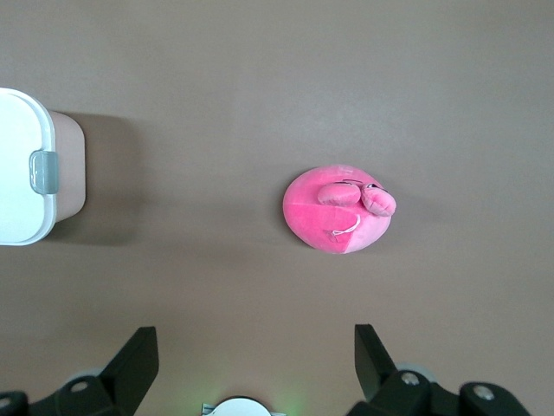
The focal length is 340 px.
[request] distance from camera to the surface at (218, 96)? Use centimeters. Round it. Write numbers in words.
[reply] sixty-three centimetres
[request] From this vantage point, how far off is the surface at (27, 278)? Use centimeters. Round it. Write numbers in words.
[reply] sixty-nine centimetres
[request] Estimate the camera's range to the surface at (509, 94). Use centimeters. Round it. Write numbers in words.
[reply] sixty-two centimetres
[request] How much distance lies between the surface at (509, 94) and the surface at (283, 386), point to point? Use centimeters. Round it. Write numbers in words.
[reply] seventy-four centimetres
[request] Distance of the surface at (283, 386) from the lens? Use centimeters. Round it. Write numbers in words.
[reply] seventy-three centimetres
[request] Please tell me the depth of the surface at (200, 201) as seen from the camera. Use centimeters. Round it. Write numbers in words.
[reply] sixty-six centimetres
